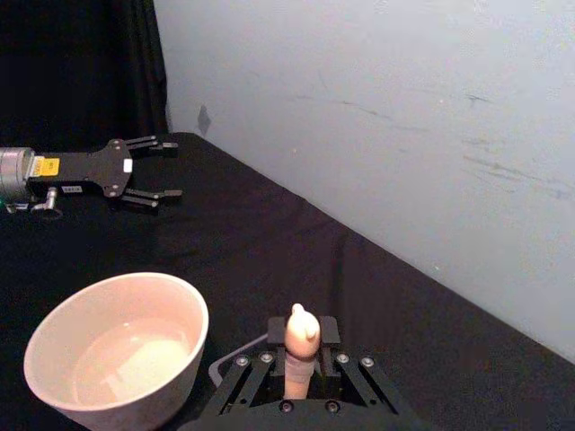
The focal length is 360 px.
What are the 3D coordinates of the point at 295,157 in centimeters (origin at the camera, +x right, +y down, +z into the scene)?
(1.7, -9.9, 60.4)

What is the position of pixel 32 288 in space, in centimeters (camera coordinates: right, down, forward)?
(-29.0, 8.4, 40.3)

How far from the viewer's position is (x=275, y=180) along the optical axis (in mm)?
668

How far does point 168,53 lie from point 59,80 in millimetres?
263

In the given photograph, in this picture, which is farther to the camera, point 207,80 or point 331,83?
point 207,80

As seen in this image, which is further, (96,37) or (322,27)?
(96,37)

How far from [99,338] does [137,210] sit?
5.14 inches

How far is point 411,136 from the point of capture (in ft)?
1.367

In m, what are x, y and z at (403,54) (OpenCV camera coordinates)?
(0.132, -0.180, 0.392)

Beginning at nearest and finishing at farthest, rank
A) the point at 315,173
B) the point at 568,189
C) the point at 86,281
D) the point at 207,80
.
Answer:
1. the point at 568,189
2. the point at 86,281
3. the point at 315,173
4. the point at 207,80

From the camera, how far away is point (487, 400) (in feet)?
1.028

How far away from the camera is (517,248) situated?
359mm

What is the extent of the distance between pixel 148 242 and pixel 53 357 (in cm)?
23.2

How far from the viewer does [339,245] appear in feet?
1.625

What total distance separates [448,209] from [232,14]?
49.6cm

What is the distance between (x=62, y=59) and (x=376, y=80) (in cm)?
77.2

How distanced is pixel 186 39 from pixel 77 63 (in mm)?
289

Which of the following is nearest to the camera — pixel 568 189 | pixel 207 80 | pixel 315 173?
pixel 568 189

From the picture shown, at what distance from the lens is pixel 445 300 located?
1.342ft

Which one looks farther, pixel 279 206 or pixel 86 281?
pixel 279 206

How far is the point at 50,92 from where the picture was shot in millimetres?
833

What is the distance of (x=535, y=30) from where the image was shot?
11.58 inches

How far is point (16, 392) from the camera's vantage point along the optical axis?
0.975 ft
